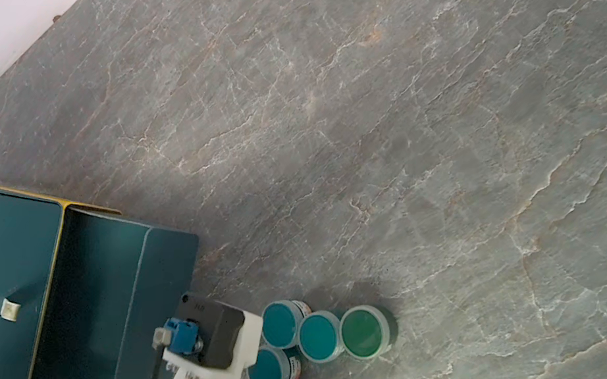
Figure out whether the point at (136,202) or the point at (328,139) is nearer the camera. Tell me briefly. The point at (328,139), it seems.
What margin of depth does the point at (43,171) have over the point at (484,363)? Tell me briefly. Looks like 26.1 centimeters.
Depth to the point at (313,240), please. Tell me briefly. Around 38.1 centimeters.
How far does the camera sit from the point at (295,345)? Answer in a sentence. It's about 34.2 centimeters away.
How far do you reckon the point at (136,202) is from the point at (484,363)? Tell me briefly. Roughly 36.6 centimeters in a straight line.
The point at (313,240) to the point at (328,139), how far? Answer in a sentence. I get 8.3 centimeters.
Need depth of the point at (387,362) from the camera. Answer in a sentence. The camera is 33.9 centimeters from the point at (387,362).
